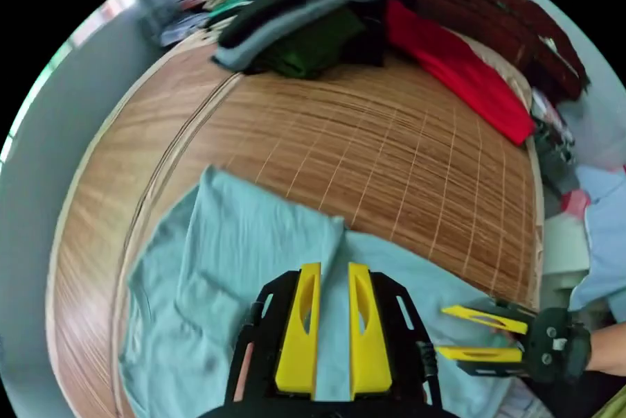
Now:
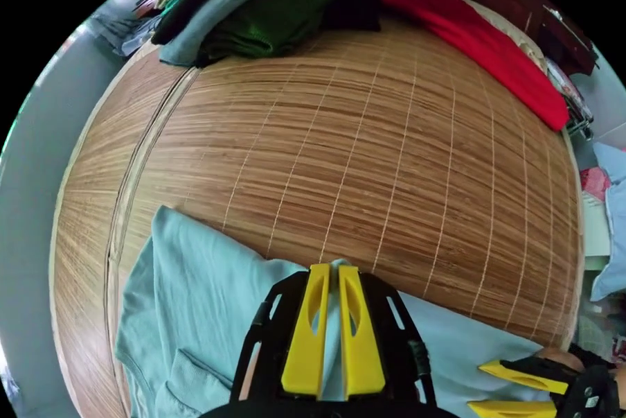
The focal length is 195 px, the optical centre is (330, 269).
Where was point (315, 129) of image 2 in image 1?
[325, 132]
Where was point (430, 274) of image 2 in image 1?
[394, 228]
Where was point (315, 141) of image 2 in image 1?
[323, 139]
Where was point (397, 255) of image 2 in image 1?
[371, 212]
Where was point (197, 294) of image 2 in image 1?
[229, 222]
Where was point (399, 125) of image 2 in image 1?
[381, 135]
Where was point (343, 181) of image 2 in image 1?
[339, 165]
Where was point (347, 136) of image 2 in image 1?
[345, 139]
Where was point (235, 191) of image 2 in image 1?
[266, 163]
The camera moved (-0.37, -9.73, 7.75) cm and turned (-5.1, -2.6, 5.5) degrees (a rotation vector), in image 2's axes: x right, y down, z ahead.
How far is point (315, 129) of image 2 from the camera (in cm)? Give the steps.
Same point in image 1: (325, 132)
Lens distortion: too large to triangulate
Depth: about 18.4 cm
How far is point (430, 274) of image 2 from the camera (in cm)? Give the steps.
Same point in image 1: (394, 228)
Lens distortion: too large to triangulate
Depth: about 18.3 cm
